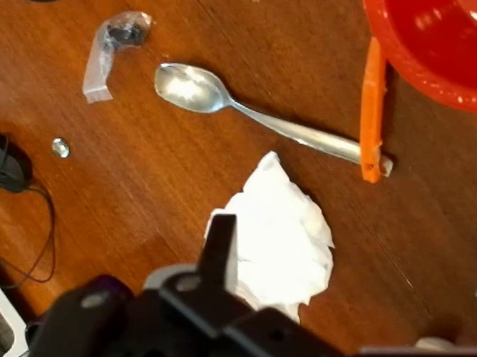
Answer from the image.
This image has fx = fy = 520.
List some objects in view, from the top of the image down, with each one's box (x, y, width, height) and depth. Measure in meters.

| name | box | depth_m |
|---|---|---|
| clear plastic bag | [83, 11, 70, 92] | 0.429 |
| orange plastic tool | [359, 37, 33, 146] | 0.343 |
| metal spoon | [155, 63, 238, 112] | 0.417 |
| white crumpled tissue | [210, 152, 124, 170] | 0.434 |

